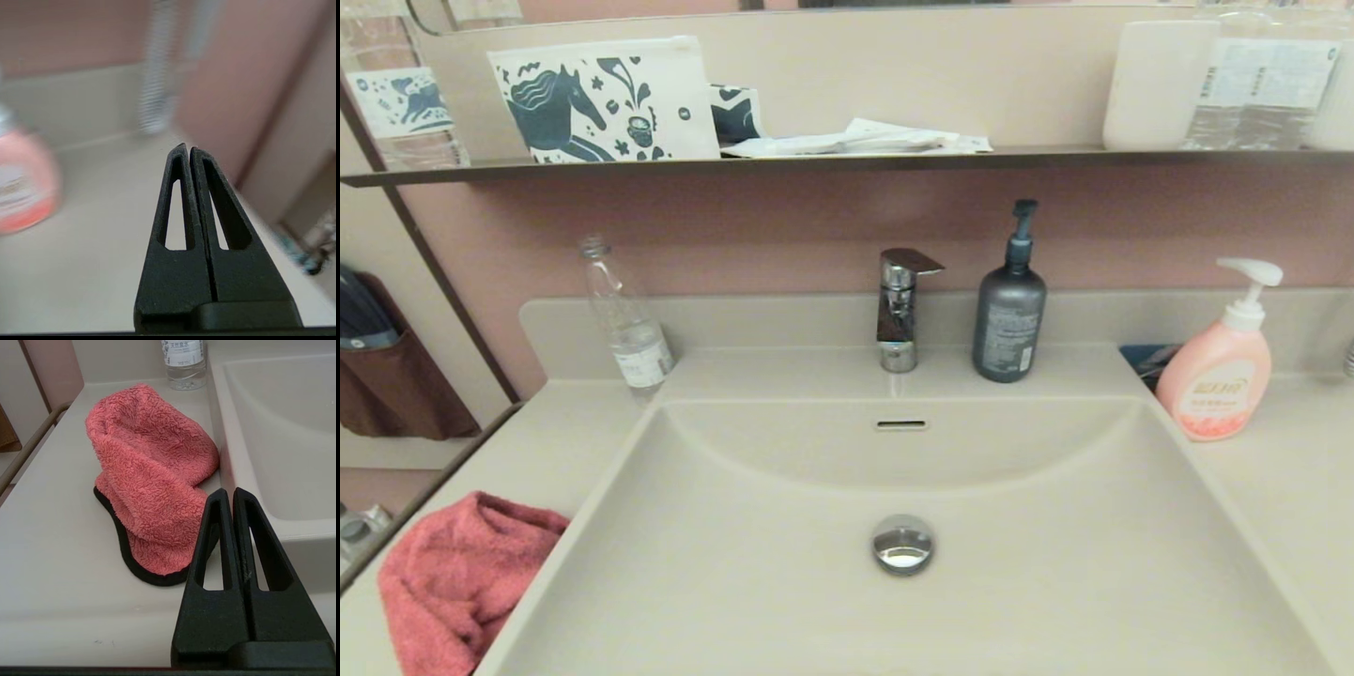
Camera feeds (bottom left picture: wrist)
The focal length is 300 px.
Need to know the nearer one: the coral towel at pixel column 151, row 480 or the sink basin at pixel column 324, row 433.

coral towel

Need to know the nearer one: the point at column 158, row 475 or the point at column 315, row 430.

point at column 158, row 475

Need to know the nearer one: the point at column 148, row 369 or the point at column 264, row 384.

point at column 264, row 384

